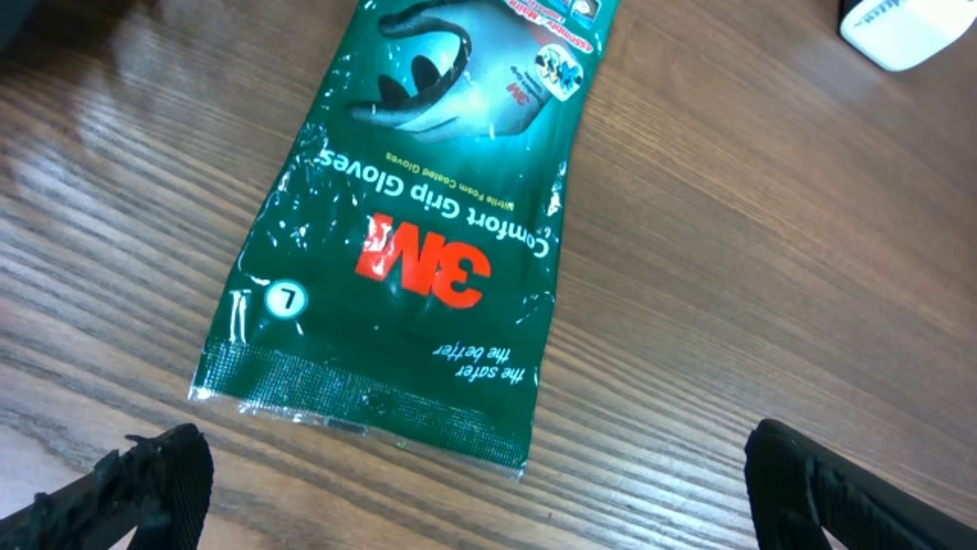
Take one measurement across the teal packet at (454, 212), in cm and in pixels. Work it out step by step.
True size ≈ 13.2 cm
Opposite edges: (281, 171), (559, 237)
Apparent size = √((559 - 281)² + (237 - 171)²) = 286 px
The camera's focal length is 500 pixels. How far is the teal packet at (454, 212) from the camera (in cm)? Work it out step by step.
Distance from the camera = focal length × true size / apparent size = 500 × 13.2 / 286 = 23.1 cm
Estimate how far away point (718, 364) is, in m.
0.291
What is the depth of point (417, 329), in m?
0.213
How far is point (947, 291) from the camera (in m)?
0.403
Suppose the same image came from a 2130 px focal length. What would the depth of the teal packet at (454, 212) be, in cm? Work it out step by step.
Distance from the camera = focal length × true size / apparent size = 2130 × 13.2 / 286 = 98.3 cm
